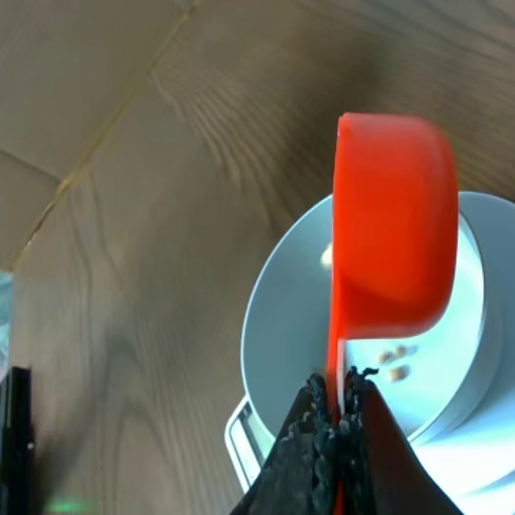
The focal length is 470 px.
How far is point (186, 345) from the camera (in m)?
0.401
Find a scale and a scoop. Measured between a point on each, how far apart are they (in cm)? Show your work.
Scale: at (502, 458), depth ~ 17.2 cm
Scoop: at (394, 188), depth ~ 10.6 cm
Difference across the image ~ 10.5 cm
Depth difference = 17.2 - 10.6 = 6.6 cm
Straight-line distance = sqrt(difference across the image**2 + depth difference**2) = sqrt(10.5**2 + 6.6**2) = 12.4 cm
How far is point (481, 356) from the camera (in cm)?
15.4
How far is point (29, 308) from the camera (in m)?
0.720
